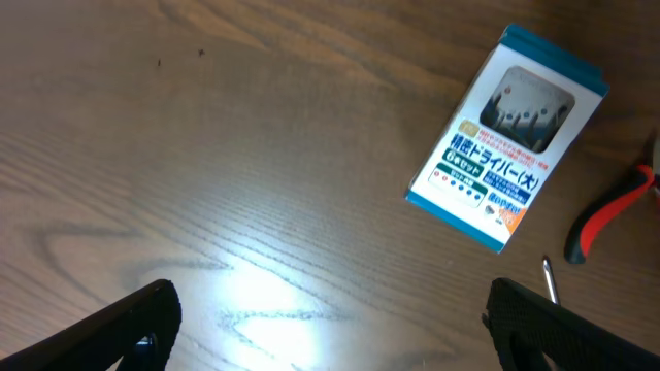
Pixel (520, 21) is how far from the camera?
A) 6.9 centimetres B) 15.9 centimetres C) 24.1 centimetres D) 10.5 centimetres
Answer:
C
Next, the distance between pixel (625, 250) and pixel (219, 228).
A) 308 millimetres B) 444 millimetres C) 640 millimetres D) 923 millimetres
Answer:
A
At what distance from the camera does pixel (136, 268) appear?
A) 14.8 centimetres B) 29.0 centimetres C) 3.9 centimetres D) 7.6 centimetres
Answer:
B
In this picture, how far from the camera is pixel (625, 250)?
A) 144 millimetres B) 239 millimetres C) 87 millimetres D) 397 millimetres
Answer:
B
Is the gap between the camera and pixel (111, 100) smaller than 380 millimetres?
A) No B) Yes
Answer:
B
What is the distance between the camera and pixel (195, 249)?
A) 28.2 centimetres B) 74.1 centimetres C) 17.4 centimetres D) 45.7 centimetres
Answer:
A
